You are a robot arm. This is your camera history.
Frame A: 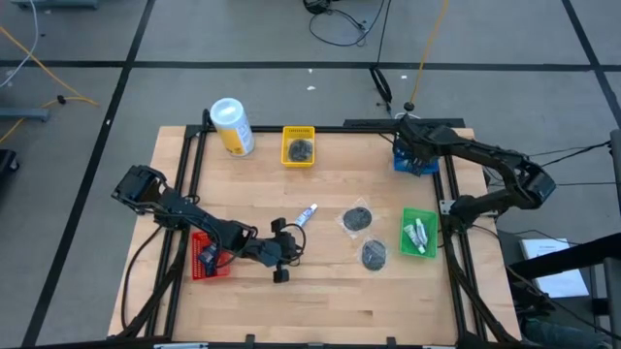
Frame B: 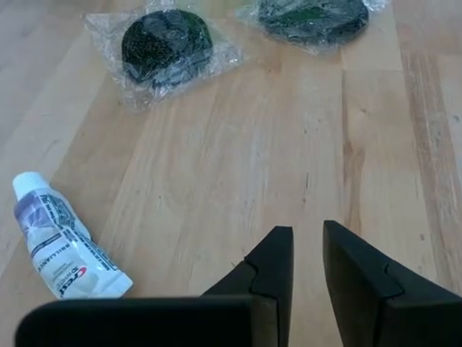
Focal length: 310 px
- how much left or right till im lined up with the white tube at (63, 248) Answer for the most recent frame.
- My estimate is 12.0 cm to the left.
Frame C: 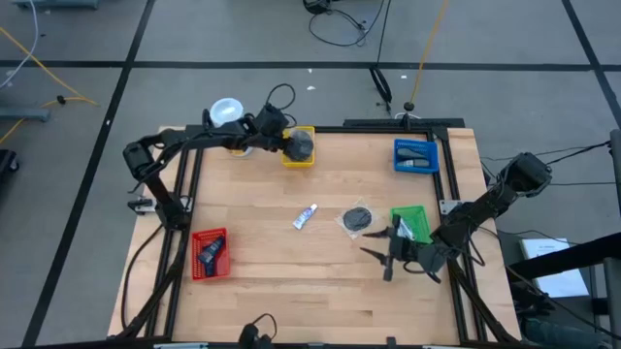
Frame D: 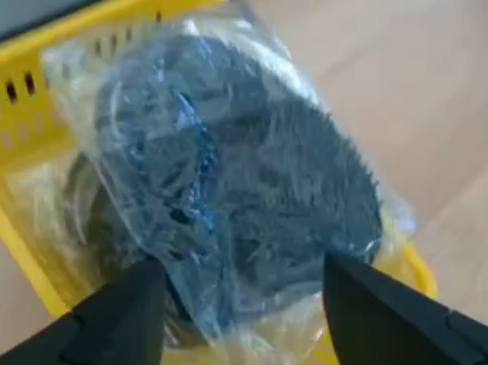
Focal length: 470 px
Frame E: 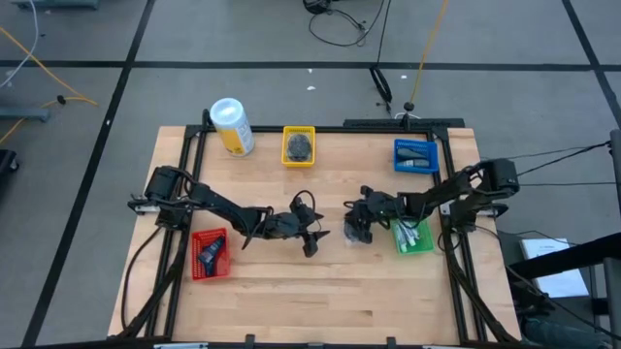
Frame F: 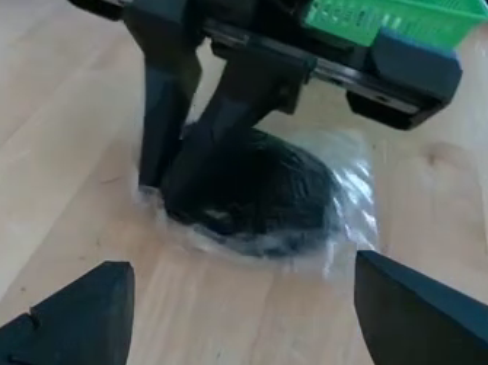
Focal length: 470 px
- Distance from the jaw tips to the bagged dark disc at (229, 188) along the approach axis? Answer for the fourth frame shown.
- 5.2 cm in the pointing direction.
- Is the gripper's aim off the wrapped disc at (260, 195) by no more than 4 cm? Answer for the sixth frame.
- yes
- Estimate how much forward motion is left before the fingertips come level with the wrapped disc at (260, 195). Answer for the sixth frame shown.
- 10.0 cm from the fingertips.
